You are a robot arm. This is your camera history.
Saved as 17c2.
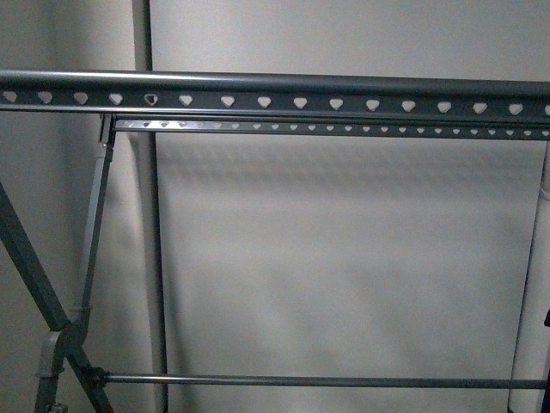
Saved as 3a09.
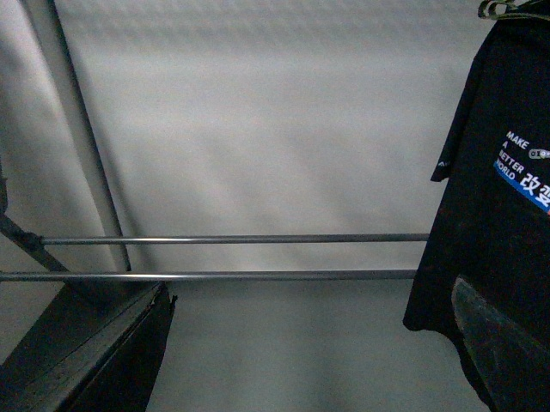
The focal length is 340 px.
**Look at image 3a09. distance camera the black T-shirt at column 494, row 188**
About 26.1 inches.

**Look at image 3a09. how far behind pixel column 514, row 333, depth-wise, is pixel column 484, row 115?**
About 22.2 inches.

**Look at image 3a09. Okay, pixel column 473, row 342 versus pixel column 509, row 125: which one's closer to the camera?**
Pixel column 473, row 342.

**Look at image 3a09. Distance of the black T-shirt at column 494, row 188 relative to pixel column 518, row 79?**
About 7.9 inches.

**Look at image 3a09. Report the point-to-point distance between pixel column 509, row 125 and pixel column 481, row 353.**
About 26.3 inches.

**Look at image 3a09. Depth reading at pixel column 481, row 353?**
About 3.4 inches.

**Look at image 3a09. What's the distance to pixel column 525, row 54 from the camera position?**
About 22.0 inches.

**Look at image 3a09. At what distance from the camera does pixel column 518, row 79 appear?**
About 22.7 inches.

